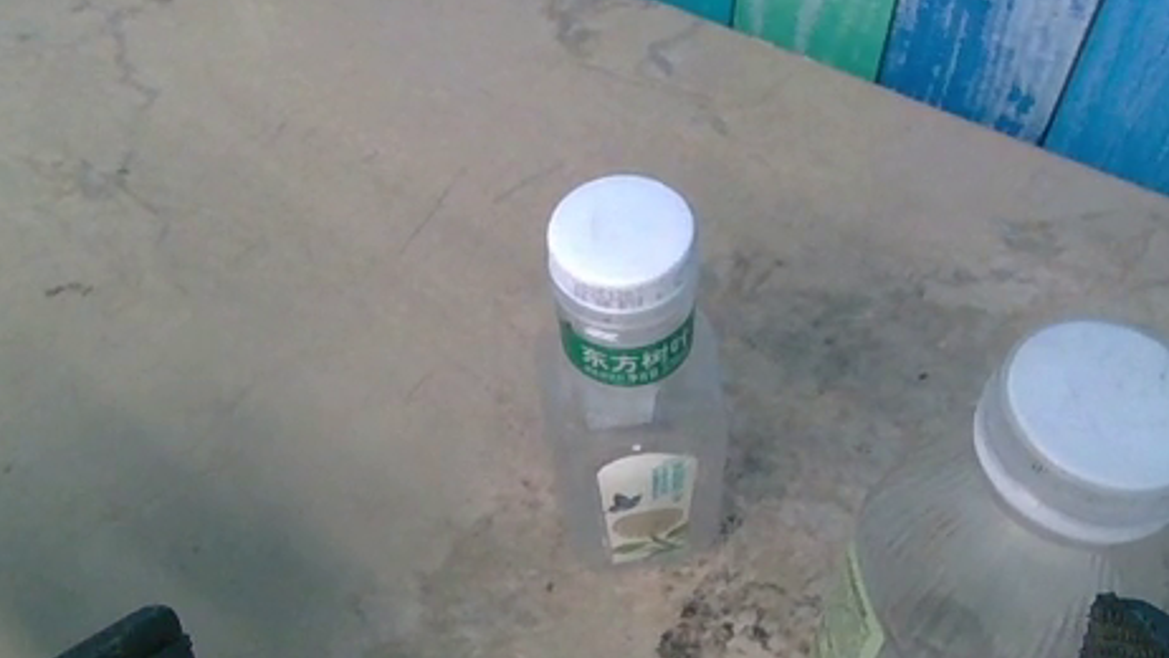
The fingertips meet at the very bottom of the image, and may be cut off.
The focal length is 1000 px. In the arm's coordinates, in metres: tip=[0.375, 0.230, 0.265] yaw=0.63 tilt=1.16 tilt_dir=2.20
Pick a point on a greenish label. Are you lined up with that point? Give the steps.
Greenish label: pixel (618, 368)
Spot straight below the gripper: below the picture
Gap right in the picture ≈ -0.007 m
Gap up in the picture ≈ 0.129 m
Picture right, in the arm's axes = (cos(yaw), sin(yaw)) = (cos(0.63), sin(0.63)) = (0.808, 0.589)
Picture up, in the arm's axes = (-sin(yaw), cos(yaw)) = (-0.589, 0.808)
Move = gap right × picture right + gap up × picture up = -0.007 × (0.808, 0.589) + 0.129 × (-0.589, 0.808) = (-0.082, 0.100) m
Goal = tip + move = (0.375, 0.230) + (-0.082, 0.100) = (0.293, 0.330) m
Length of the move = √((-0.082)² + 0.100²) = 0.129 m
Lined up (within 0.02 m)? 0.129 ≥ 0.02, so no
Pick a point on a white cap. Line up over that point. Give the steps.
White cap: pixel (1096, 423)
Spot straight below the gripper: below the picture
Gap right in the picture ≈ 0.081 m
Gap up in the picture ≈ 0.061 m
Picture right, in the arm's axes = (cos(yaw), sin(yaw)) = (cos(0.63), sin(0.63)) = (0.808, 0.589)
Picture up, in the arm's axes = (-sin(yaw), cos(yaw)) = (-0.589, 0.808)
Move = gap right × picture right + gap up × picture up = 0.081 × (0.808, 0.589) + 0.061 × (-0.589, 0.808) = (0.030, 0.097) m
Goal = tip + move = (0.375, 0.230) + (0.030, 0.097) = (0.405, 0.327) m
Length of the move = √(0.030² + 0.097²) = 0.102 m
Already lined up (within 0.02 m)? 0.102 ≥ 0.02, so no
